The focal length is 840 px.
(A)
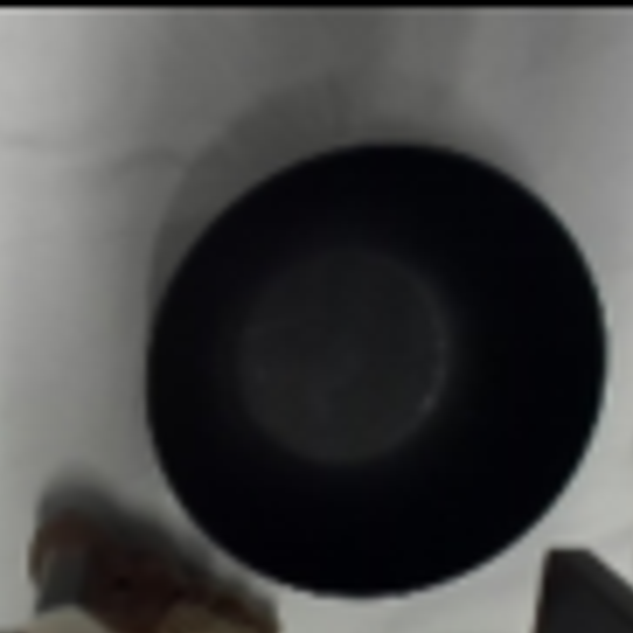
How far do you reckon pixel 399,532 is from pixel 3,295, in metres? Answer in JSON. {"answer_m": 0.200}
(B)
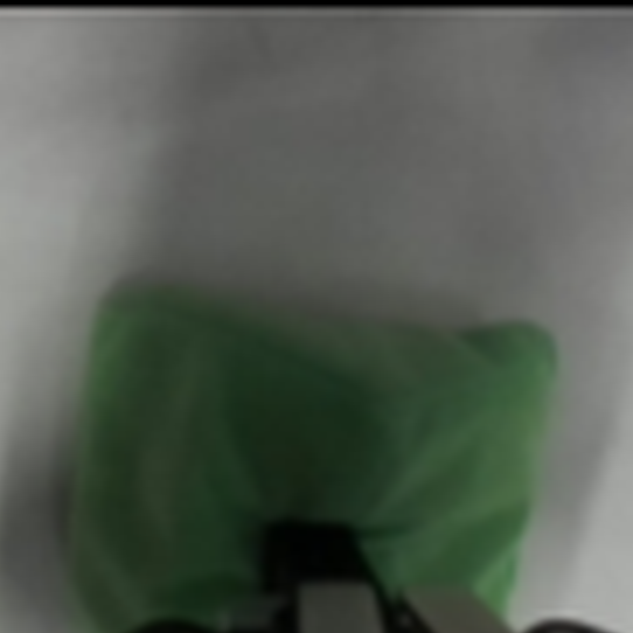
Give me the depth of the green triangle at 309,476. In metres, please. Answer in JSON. {"answer_m": 0.147}
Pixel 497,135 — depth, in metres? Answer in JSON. {"answer_m": 0.195}
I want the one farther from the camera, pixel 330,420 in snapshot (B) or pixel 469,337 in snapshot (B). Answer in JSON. {"answer": "pixel 469,337 in snapshot (B)"}
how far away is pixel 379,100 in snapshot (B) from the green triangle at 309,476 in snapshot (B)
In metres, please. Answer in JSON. {"answer_m": 0.083}
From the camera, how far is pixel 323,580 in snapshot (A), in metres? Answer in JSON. {"answer_m": 0.336}
